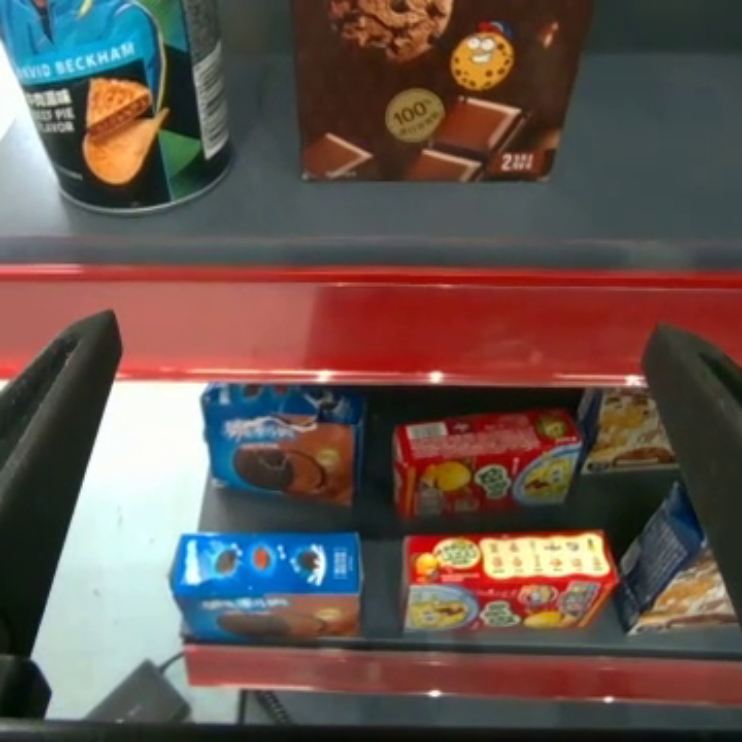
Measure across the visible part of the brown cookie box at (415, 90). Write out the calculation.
Actual size ≈ 8.4 cm
Endpoints: (297, 90), (571, 90)
Size in the image = 571 - 297 = 274 px
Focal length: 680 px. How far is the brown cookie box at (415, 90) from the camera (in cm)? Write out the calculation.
Depth = focal length × actual size / size in the image = 680 × 8.4 / 274 = 20.8 cm
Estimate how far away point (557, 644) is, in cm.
49.9
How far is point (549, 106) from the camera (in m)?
0.210
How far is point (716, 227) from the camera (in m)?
0.211
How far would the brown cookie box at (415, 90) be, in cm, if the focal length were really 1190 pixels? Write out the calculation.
Depth = focal length × actual size / size in the image = 1190 × 8.4 / 274 = 36.5 cm
